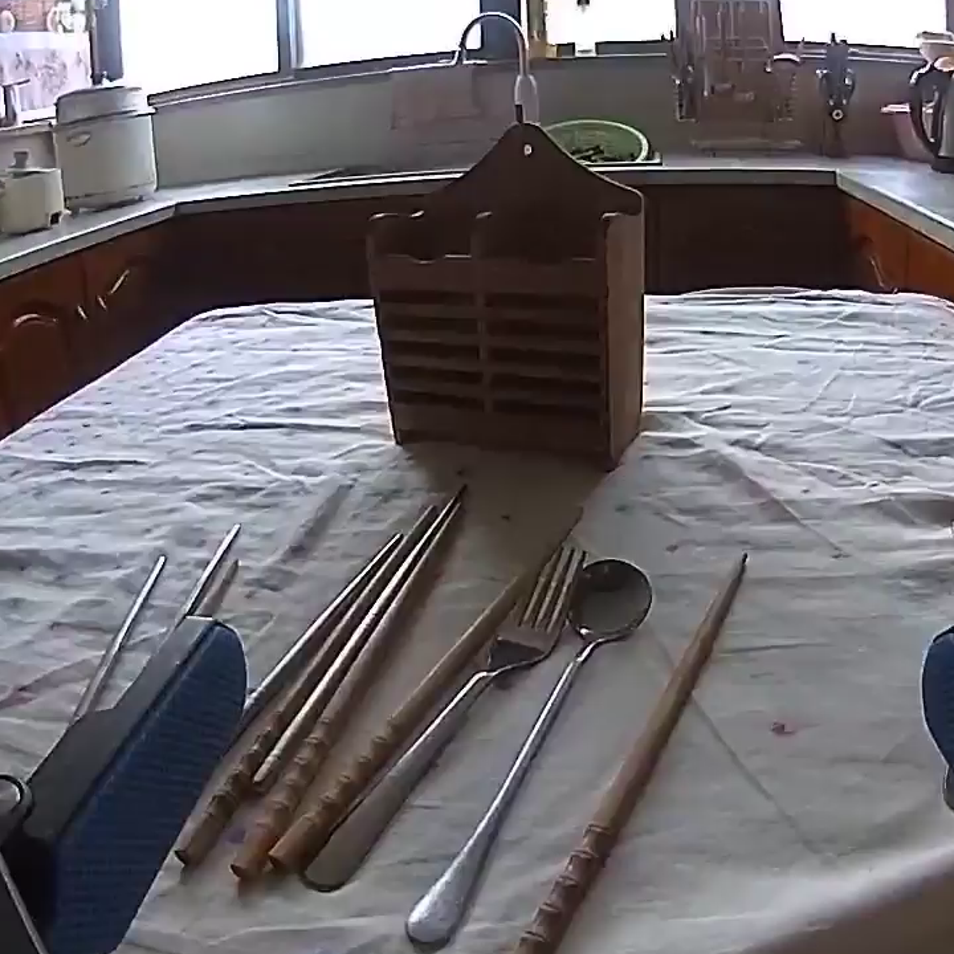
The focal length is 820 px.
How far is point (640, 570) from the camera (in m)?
0.353
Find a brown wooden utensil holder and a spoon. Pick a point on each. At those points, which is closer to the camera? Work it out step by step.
Brown wooden utensil holder: pixel (506, 289), depth ≈ 43.7 cm
Spoon: pixel (610, 588), depth ≈ 32.0 cm
Compare the depths: 32.0 < 43.7
Closer to the camera: spoon
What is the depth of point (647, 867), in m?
0.202
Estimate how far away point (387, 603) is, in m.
0.329
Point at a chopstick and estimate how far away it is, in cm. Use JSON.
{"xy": [631, 779], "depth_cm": 23.2}
